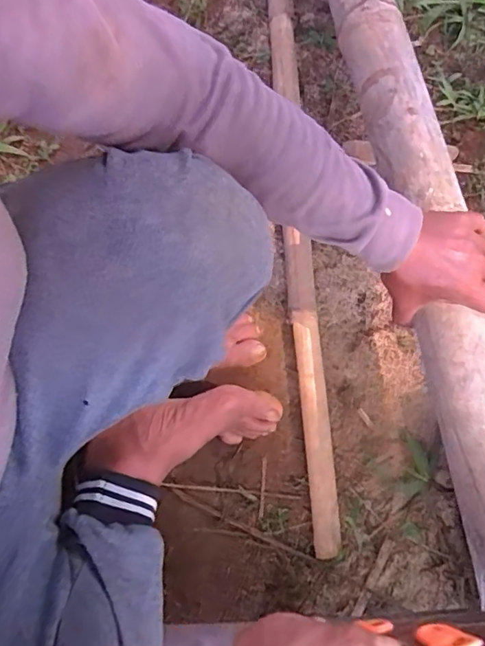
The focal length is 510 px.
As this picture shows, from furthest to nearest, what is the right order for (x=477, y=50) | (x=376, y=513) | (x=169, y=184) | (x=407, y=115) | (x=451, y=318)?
(x=477, y=50) → (x=376, y=513) → (x=407, y=115) → (x=451, y=318) → (x=169, y=184)

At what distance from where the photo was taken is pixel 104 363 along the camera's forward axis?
34.5 cm

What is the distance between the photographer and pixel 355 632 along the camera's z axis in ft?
1.06

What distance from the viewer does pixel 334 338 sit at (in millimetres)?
673

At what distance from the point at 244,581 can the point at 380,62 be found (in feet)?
2.07

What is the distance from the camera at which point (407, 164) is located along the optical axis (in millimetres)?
529

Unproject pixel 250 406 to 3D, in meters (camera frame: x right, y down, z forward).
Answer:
(0.013, 0.094, 0.603)

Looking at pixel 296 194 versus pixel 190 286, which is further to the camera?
pixel 296 194

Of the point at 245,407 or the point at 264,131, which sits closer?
the point at 264,131

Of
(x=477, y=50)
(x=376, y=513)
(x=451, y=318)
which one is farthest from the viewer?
(x=477, y=50)

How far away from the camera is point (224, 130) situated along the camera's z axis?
0.37 meters

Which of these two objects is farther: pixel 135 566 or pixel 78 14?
pixel 135 566

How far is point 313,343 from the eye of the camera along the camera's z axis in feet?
2.14

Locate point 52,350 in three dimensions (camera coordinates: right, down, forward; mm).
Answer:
(-119, 16, 352)

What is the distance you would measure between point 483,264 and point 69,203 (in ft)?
1.19

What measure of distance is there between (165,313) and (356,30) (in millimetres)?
487

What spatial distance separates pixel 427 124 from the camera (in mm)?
541

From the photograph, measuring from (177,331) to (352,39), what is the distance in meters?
0.48

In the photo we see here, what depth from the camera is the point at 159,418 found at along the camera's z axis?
590mm

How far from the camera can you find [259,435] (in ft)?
2.18

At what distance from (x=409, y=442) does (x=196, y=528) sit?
27.8 centimetres

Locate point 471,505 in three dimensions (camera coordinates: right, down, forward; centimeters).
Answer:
(20.4, 16.1, 44.4)

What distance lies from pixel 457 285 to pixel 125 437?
1.247ft
